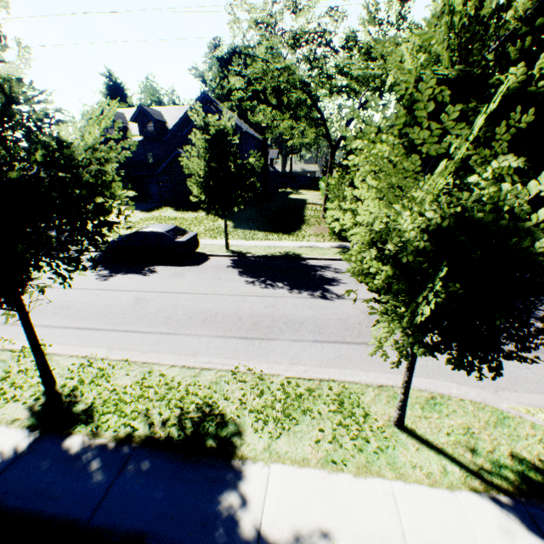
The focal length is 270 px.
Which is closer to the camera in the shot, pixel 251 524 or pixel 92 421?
pixel 251 524

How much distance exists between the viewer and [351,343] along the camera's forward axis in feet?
23.8

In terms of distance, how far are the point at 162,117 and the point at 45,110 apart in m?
32.8

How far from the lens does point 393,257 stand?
116 inches

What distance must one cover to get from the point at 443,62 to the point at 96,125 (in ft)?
16.2

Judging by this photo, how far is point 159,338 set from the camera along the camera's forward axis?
759 cm

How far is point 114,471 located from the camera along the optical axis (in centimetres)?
412

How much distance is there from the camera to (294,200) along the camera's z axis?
115ft

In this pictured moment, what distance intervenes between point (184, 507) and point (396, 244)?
441 cm

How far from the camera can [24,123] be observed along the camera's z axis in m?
4.76

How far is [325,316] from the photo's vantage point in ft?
28.3

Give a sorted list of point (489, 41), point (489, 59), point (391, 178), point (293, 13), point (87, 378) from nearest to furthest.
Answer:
point (391, 178)
point (489, 59)
point (489, 41)
point (87, 378)
point (293, 13)

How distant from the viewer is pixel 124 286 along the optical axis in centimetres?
1115

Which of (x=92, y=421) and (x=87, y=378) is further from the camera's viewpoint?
(x=87, y=378)

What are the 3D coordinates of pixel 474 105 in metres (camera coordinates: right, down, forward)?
(1.89, -1.55, 2.54)

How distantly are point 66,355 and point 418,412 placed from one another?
26.3ft

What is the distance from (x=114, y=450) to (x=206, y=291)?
6.53 metres

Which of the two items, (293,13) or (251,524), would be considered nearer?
(251,524)

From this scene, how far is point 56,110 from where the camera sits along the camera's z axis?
206 inches

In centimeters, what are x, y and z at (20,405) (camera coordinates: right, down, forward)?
(-489, 261, 529)

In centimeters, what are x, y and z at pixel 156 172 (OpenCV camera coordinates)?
(-1250, -1084, 2952)

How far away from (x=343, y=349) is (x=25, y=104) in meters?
8.16

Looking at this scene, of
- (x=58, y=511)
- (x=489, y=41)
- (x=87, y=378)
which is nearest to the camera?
(x=489, y=41)
